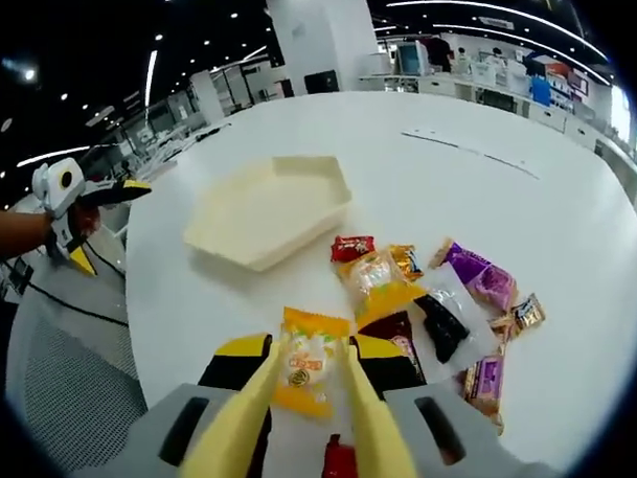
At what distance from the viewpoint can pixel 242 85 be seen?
4.921 metres

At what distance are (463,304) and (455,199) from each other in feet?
0.513

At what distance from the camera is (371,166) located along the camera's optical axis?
0.319m

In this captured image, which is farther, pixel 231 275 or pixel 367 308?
pixel 231 275

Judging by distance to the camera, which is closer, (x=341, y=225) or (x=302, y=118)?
(x=341, y=225)

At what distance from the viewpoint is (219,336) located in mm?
167

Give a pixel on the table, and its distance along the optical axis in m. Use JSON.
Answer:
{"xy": [211, 302], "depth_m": 0.197}

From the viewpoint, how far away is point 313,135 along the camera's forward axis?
49.4 centimetres

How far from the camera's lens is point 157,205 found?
44.7 cm

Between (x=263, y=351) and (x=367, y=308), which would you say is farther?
(x=367, y=308)

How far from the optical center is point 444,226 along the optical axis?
0.662 feet

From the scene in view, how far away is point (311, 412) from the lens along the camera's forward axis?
0.105 meters

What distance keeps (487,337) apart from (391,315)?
70 millimetres

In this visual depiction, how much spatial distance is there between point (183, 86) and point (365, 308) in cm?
695.0

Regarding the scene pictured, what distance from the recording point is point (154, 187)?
593 mm

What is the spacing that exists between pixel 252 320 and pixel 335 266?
8.8 cm

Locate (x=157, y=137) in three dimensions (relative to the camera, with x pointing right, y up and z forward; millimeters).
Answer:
(-4402, 2813, 4407)

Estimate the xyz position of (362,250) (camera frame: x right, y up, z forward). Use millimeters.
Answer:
(38, -10, 190)
